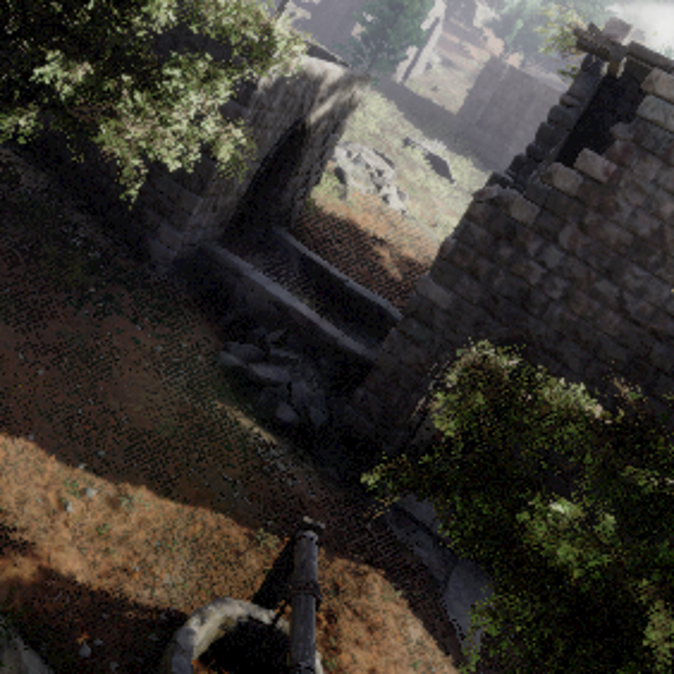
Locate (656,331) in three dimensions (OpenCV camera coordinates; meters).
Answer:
(5.16, -0.20, 12.71)

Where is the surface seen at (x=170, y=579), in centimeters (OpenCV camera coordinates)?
(-210, 290, 1049)

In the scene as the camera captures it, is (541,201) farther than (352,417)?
No

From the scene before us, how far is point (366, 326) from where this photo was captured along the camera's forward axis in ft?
63.1

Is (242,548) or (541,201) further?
(541,201)

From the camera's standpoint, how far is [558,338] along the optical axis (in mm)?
13311

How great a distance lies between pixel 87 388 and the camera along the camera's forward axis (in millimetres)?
11937

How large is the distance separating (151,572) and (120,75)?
632 centimetres

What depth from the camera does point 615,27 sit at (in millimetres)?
15402

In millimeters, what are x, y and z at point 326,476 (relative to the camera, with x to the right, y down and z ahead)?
(-200, 2345, 14629)

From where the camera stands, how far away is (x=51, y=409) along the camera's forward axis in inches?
441

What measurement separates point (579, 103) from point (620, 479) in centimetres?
1061

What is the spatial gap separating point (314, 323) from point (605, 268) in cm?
602

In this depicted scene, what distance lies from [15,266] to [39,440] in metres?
3.70

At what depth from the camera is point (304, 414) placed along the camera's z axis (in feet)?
49.3

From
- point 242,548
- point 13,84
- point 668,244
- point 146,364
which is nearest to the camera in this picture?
point 13,84

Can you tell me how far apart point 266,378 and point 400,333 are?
2710 mm

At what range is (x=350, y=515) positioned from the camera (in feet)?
45.3

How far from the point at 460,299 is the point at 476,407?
6.15 m

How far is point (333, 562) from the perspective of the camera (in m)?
12.1

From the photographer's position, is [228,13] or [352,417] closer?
[228,13]

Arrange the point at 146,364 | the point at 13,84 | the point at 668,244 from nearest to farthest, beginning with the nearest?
the point at 13,84 → the point at 668,244 → the point at 146,364

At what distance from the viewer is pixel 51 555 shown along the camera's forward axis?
977 cm
